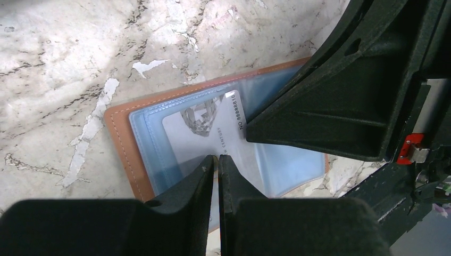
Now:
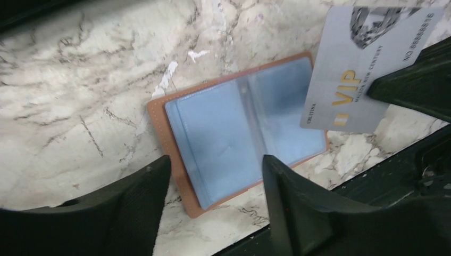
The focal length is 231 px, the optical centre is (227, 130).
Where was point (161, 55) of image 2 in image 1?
[92, 71]
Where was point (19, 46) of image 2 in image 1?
out of view
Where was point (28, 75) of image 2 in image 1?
out of view
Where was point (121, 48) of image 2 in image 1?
[22, 64]
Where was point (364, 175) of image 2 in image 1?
[357, 189]
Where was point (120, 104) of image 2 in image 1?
[32, 146]
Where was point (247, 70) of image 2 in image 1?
[218, 82]
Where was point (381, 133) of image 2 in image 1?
hidden
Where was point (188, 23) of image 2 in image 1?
[130, 22]
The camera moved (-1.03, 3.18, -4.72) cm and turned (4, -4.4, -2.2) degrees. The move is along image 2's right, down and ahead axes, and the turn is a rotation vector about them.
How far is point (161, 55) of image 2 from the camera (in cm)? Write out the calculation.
Same point in image 1: (92, 71)
Lens distortion: small
Without the rotation = (92, 71) rotated by (-4, 4.4, 2.2) degrees = (119, 85)
Disparity in x = 119 - 161 = -42 px
Pixels from centre = 119 - 227 = -108 px
Depth = (focal length * move right - pixels from centre * move ahead) / disparity = (231 * (-1.03) - (-108) * (-4.72)) / (-42) = (-237.93 - 509.76) / (-42) = -747.69 / (-42) = 17.8 cm
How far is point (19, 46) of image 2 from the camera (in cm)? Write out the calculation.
Same point in image 1: out of view, so can't triangulate
Depth ≈ 14.1 cm
